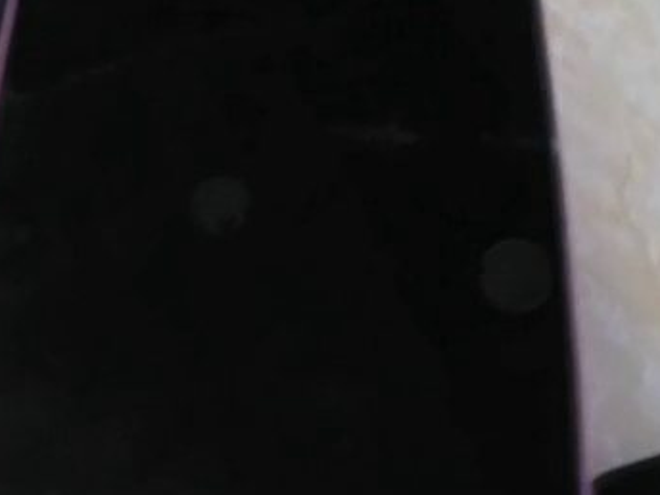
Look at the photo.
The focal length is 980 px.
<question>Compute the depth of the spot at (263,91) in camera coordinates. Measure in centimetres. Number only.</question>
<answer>11</answer>
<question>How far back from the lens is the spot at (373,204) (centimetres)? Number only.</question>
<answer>11</answer>
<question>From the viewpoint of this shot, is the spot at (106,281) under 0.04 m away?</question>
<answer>no</answer>
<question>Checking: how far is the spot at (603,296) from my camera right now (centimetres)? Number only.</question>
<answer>30</answer>
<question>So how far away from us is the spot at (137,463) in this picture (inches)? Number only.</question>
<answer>4</answer>
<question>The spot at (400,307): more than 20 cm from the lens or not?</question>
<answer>no</answer>
